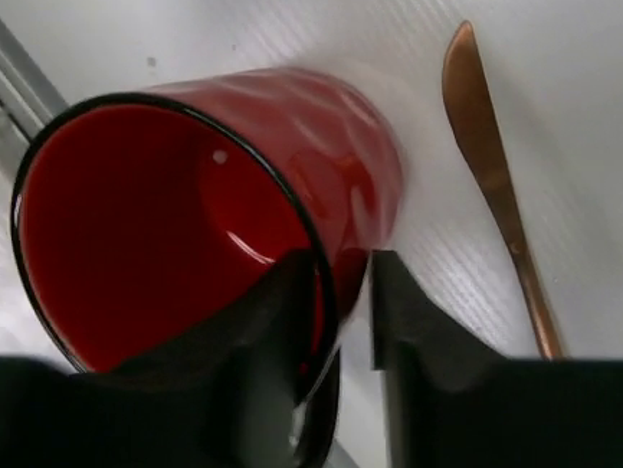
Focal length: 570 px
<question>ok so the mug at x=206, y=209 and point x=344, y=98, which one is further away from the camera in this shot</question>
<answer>The mug at x=206, y=209.</answer>
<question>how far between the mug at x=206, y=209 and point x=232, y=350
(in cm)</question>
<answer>About 12.9 cm.</answer>
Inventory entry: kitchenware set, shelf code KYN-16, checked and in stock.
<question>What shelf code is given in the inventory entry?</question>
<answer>KYN-16</answer>
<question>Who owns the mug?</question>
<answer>Can't tell from the photo.</answer>
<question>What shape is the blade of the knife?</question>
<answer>It is a narrow, flat blade that tapers to a rounded point.</answer>
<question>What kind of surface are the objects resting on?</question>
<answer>They are on a pale, whitish-grey surface with a faint lined texture.</answer>
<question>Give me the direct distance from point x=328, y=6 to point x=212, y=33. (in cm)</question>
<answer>About 4.6 cm.</answer>
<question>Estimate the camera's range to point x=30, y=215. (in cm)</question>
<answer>About 15.1 cm.</answer>
